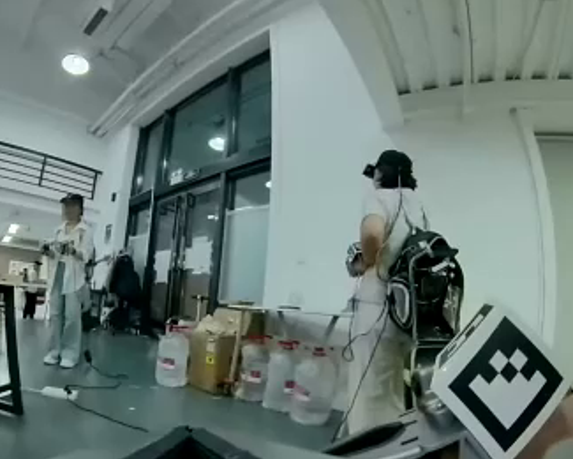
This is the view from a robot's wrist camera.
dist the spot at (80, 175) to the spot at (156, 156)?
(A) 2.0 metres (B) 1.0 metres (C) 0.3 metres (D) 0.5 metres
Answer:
(A) 2.0 metres
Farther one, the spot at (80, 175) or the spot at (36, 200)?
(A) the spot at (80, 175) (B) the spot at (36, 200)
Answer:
(A) the spot at (80, 175)
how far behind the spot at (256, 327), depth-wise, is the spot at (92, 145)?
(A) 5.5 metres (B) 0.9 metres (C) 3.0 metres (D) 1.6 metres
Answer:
(C) 3.0 metres
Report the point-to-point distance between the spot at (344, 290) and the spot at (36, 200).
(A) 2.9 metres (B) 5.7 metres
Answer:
(B) 5.7 metres
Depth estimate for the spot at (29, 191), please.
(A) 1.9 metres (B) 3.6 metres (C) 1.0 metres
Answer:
(B) 3.6 metres
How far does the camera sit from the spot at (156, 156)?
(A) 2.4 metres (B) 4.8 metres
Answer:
(B) 4.8 metres
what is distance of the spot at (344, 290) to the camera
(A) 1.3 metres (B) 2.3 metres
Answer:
(B) 2.3 metres
